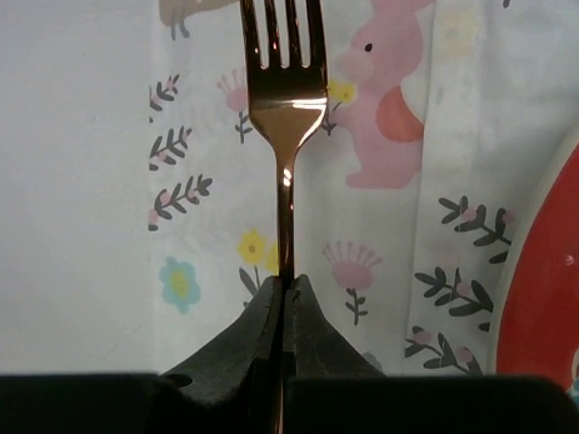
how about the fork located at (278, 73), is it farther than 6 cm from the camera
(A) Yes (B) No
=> (A) Yes
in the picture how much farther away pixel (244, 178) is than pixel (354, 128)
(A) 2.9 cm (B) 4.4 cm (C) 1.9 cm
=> (A) 2.9 cm
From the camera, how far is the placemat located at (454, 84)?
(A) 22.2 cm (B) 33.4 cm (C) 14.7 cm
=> (C) 14.7 cm
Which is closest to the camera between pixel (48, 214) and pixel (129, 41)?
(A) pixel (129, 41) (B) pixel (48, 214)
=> (A) pixel (129, 41)
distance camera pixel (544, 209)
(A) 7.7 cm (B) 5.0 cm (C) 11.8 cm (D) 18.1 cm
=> (C) 11.8 cm
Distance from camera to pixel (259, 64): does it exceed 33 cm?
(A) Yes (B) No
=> (B) No
